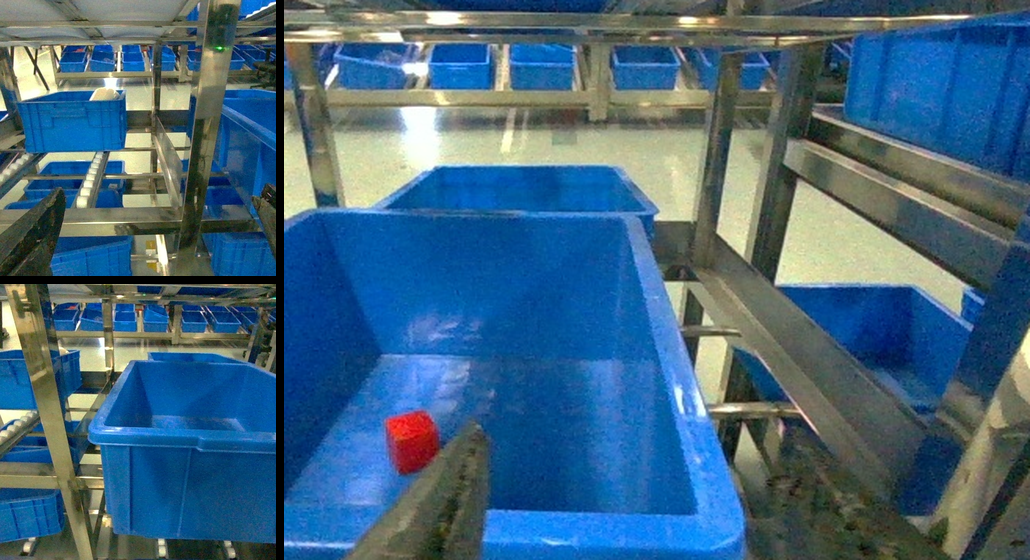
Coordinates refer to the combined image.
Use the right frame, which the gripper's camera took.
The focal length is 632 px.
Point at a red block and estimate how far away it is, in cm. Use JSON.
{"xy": [413, 443], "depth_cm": 51.9}
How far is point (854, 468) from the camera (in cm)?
57.2
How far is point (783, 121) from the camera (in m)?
0.966
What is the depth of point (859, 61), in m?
1.024
